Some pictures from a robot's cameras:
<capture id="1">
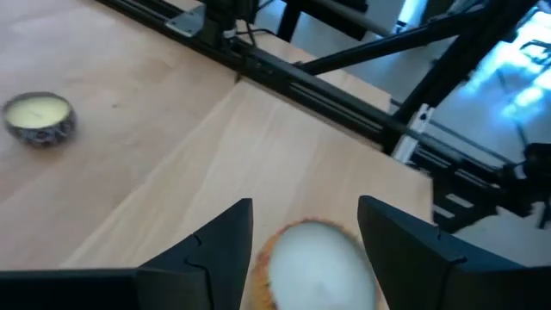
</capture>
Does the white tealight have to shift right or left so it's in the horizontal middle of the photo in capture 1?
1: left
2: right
2
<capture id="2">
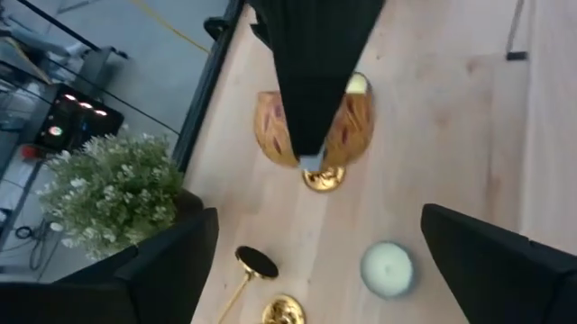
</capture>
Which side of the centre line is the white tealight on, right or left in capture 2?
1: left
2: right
2
